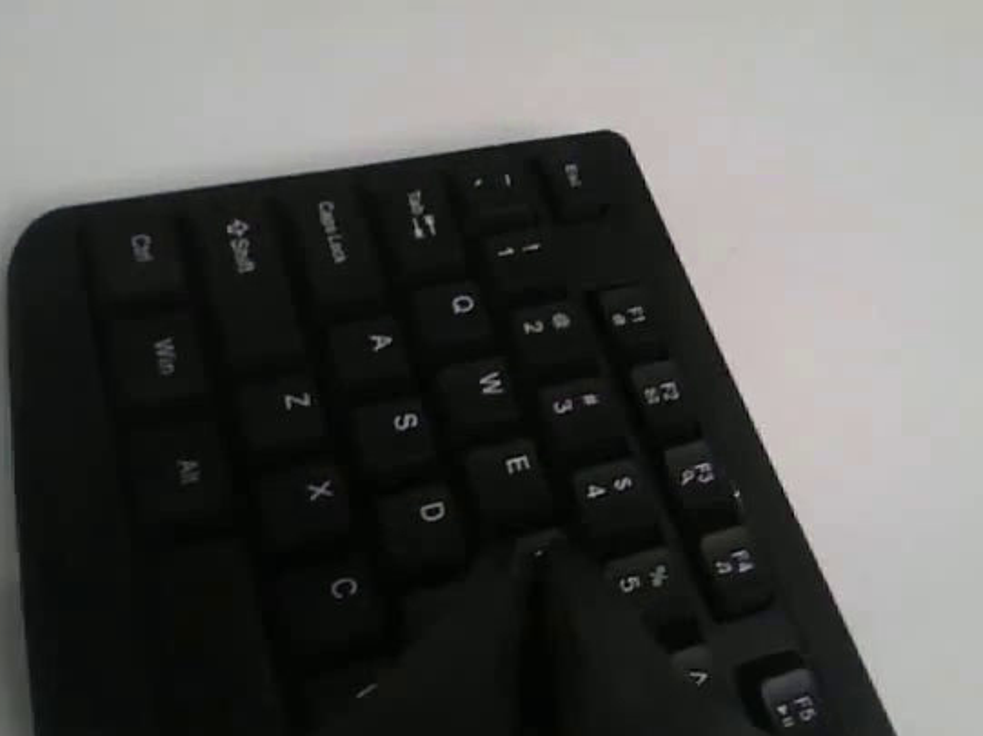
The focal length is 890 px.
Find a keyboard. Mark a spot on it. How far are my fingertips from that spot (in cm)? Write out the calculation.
Where the fingertips would meet: at (534, 650), depth: about 12.0 cm
Keyboard: at (298, 389), depth: about 17.3 cm
Ahead = object depth - fingertip depth = 17.3 - 12.0 = 5.3 cm
Right of the fingertips: about -4.5 cm
Down from the fingertips: about -3.6 cm
Total distance = sqrt(ahead^2 + right^2 + down^2) = sqrt(5.3^2 + (-4.5)^2 + (-3.6)^2) = 7.8 cm
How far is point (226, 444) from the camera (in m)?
0.168
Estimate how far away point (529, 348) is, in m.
0.186
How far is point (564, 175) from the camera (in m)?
0.207
